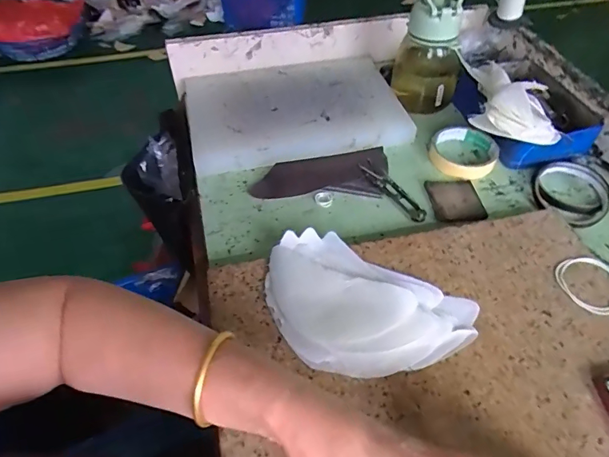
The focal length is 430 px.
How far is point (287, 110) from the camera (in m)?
0.61
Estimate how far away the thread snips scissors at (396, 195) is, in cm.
52.2
